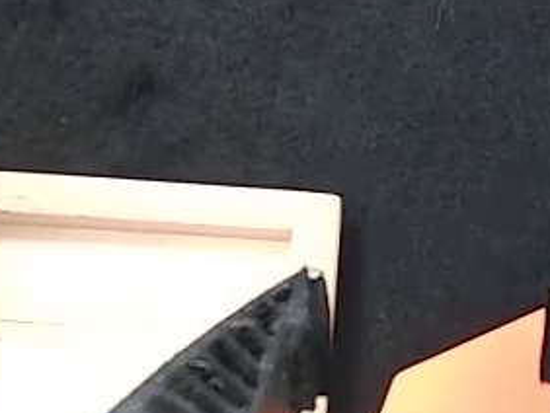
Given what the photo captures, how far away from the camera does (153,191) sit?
0.204m

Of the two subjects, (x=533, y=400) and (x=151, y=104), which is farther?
(x=151, y=104)

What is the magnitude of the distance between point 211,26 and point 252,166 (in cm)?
4.0

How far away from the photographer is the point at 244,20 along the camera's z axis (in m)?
0.225

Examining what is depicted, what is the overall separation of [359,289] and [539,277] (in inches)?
1.61

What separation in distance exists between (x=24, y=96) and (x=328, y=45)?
0.073 metres

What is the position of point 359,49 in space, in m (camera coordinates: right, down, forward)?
(0.021, -0.039, 0.220)

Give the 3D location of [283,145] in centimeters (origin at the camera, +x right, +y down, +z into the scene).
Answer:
(0.2, -1.5, 21.1)

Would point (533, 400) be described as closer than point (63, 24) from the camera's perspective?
Yes

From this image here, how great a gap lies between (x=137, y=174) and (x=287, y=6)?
0.058m

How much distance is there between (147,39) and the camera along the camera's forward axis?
0.732 feet

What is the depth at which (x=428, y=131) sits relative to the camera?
0.691 feet

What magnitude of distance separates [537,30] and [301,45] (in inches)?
2.40

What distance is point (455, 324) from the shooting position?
19.2 centimetres

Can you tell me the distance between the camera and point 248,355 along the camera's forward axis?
11.5 centimetres

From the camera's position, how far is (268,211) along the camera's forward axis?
0.200 m

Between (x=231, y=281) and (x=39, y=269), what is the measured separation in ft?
0.133

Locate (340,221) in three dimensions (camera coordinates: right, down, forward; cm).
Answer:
(1.5, 0.3, 20.2)

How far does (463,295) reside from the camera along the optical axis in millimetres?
194

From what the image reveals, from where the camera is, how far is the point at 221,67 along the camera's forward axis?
0.219 m

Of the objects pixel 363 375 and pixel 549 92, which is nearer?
pixel 363 375
